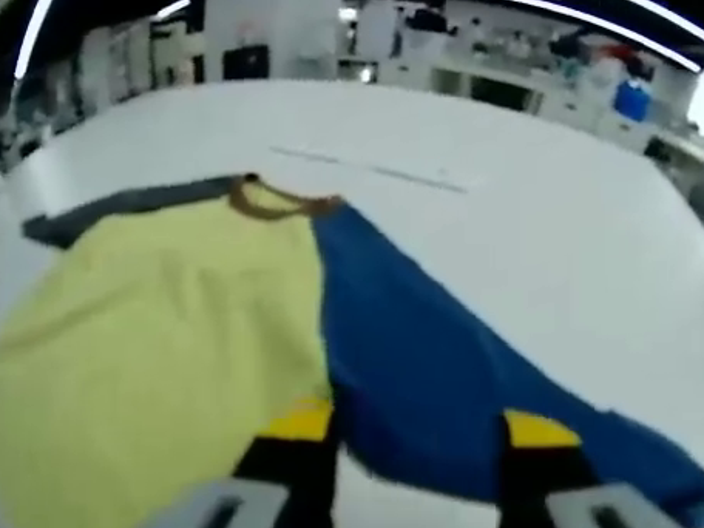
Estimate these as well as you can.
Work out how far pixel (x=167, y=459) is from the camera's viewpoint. ~0.13 m
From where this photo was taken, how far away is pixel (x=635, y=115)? ~1.41 m
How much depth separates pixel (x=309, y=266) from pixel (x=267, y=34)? ~1.86 m
